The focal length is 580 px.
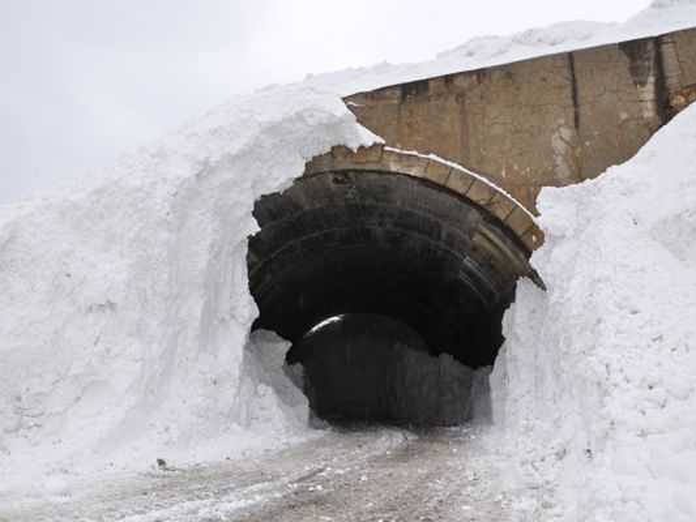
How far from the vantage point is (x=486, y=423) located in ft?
38.1

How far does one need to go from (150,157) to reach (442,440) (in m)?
6.45

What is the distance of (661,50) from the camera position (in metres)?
8.64

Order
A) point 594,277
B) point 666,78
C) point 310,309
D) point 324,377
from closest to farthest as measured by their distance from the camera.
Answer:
1. point 594,277
2. point 666,78
3. point 310,309
4. point 324,377

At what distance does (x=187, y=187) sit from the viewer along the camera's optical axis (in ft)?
27.6

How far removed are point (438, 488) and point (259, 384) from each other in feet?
17.3

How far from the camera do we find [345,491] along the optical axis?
530cm

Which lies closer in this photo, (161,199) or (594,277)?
(594,277)

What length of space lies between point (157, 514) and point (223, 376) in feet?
14.0

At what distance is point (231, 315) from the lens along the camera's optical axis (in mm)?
9238

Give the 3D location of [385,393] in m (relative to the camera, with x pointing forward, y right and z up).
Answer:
(22.21, 1.46, -5.12)

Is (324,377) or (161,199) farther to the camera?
(324,377)

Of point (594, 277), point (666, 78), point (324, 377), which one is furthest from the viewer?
point (324, 377)

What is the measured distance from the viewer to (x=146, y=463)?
20.5 feet

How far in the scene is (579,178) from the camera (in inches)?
344

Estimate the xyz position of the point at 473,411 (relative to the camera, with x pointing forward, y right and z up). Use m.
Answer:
(14.17, 3.10, -3.73)

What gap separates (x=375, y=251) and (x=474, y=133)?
470 centimetres

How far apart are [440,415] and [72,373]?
40.6 ft

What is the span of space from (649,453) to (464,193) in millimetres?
5596

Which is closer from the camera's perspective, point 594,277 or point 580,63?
point 594,277

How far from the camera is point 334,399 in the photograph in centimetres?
2397

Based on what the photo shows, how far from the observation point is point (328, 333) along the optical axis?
23914 mm

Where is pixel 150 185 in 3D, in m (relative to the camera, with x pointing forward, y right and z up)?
(8.18, -2.78, 1.06)
